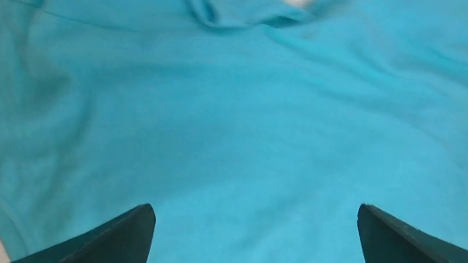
Prompt: The royal-blue garment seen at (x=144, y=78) — how far ahead of the fingertips along the approach axis (centimetres)? Leave out the unit.
Response: 13.6

Prompt: Relative to my gripper, is the royal-blue garment on the left or the right?
Response: left

